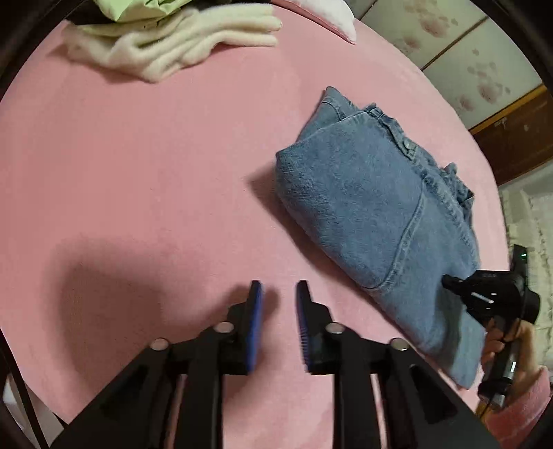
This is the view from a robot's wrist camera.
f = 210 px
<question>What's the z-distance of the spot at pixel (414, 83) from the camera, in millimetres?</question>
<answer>~486 millimetres</answer>
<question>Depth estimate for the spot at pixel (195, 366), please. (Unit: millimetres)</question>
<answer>~52 millimetres</answer>
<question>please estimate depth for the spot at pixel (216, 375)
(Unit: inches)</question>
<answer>~2.0 inches</answer>
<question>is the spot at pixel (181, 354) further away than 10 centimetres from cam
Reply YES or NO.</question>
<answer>NO</answer>
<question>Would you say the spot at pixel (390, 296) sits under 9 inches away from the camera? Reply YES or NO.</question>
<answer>YES</answer>
